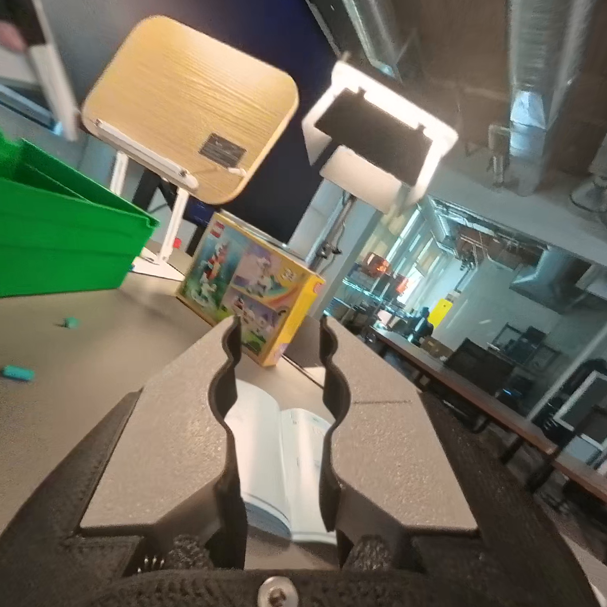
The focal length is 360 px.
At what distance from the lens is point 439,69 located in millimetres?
4087

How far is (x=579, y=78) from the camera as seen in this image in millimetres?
3432

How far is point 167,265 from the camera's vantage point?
70.4cm

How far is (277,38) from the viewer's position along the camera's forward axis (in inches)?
69.94

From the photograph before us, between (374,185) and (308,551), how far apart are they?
0.760m

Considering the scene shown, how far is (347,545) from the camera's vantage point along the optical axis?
0.213 metres

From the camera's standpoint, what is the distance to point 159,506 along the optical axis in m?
0.060

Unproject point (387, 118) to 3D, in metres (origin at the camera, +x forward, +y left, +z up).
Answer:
(0.580, -0.117, 0.263)

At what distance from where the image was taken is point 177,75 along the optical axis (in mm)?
641

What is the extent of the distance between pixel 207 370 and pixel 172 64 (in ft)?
2.340

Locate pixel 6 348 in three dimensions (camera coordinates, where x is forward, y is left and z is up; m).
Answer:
(0.240, 0.215, -0.034)

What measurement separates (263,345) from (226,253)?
147 mm

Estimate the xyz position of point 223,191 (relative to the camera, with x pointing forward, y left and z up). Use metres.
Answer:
(0.574, 0.128, 0.166)

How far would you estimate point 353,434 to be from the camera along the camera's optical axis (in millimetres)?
79

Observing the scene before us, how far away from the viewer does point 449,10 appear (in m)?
3.406
